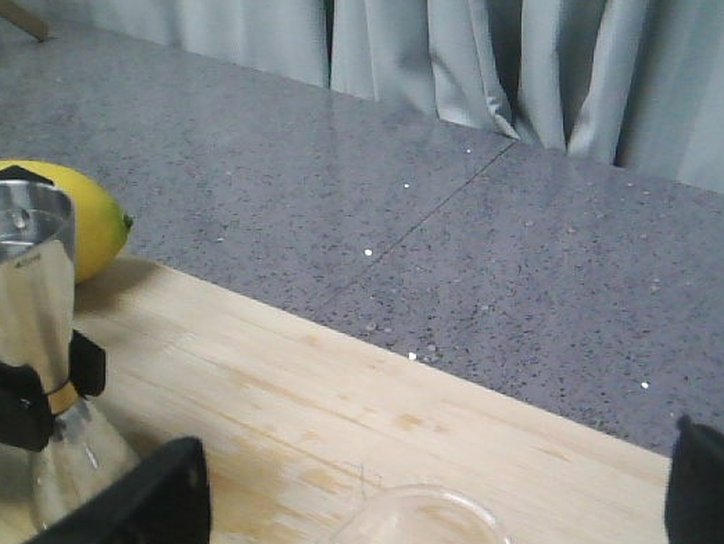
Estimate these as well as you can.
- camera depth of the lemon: 32 cm
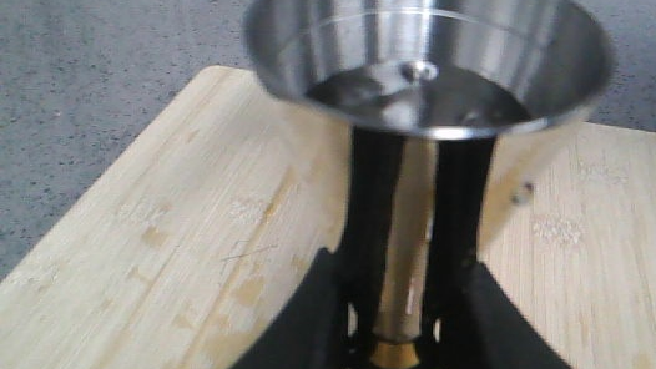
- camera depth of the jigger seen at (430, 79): 11 cm
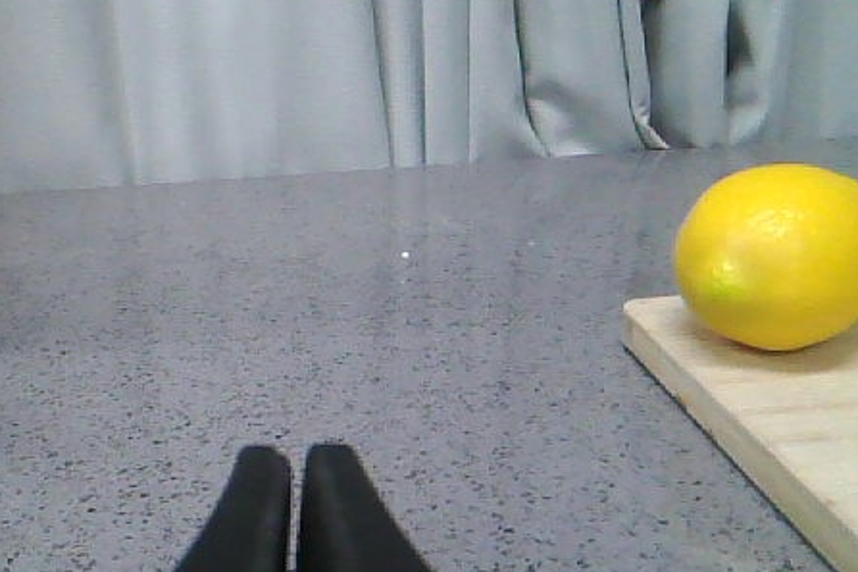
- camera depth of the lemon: 32 cm
